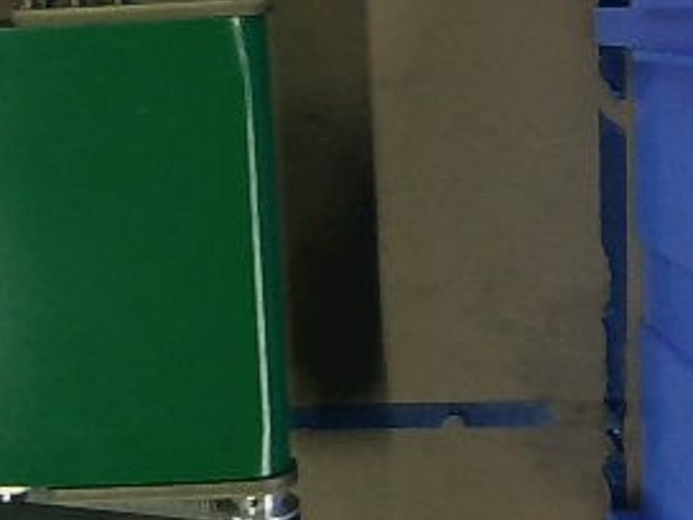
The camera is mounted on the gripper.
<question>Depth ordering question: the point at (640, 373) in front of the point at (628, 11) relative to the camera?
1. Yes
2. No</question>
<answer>2. No</answer>
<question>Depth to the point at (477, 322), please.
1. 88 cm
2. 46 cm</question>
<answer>2. 46 cm</answer>
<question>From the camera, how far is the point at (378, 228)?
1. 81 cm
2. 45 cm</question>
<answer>2. 45 cm</answer>
